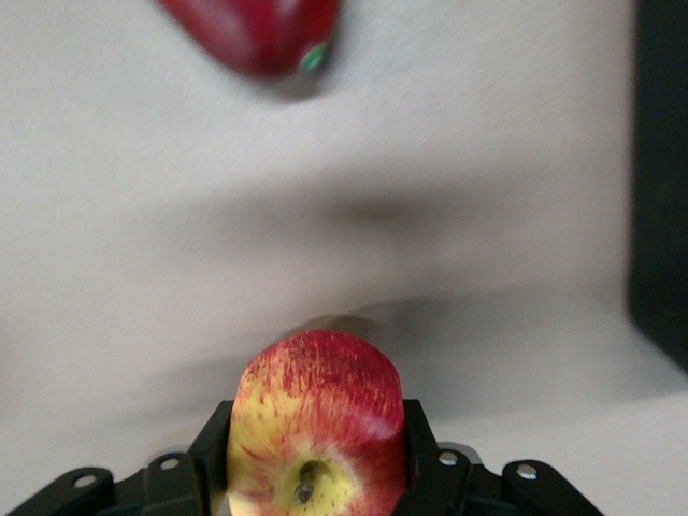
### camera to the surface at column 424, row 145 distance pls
About 16.6 centimetres.

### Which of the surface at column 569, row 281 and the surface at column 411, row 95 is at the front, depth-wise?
It's the surface at column 411, row 95.

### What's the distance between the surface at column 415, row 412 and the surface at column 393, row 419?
I'd say 1.1 centimetres.

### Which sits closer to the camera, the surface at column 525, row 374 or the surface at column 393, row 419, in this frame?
The surface at column 393, row 419 is closer to the camera.

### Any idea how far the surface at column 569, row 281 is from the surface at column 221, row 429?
Roughly 15.6 centimetres in a straight line.

